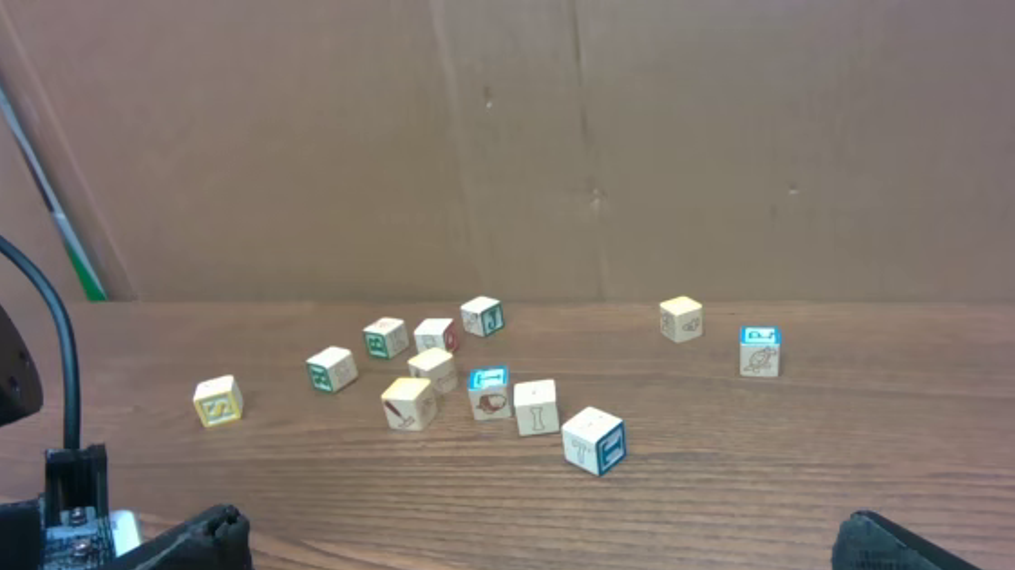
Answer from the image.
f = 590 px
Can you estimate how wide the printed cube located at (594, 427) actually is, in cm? 4.1 cm
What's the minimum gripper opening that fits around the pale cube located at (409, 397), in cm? 4.1 cm
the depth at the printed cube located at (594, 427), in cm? 39.0 cm
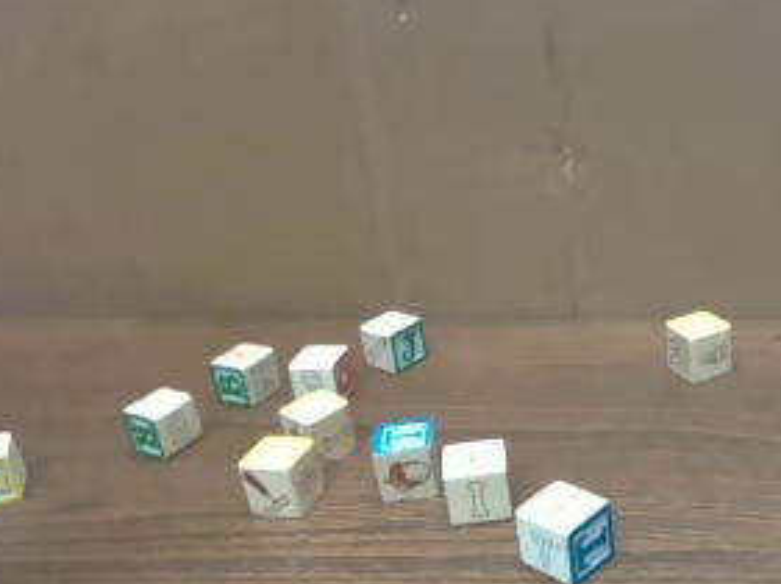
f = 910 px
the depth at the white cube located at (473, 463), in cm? 43.7 cm
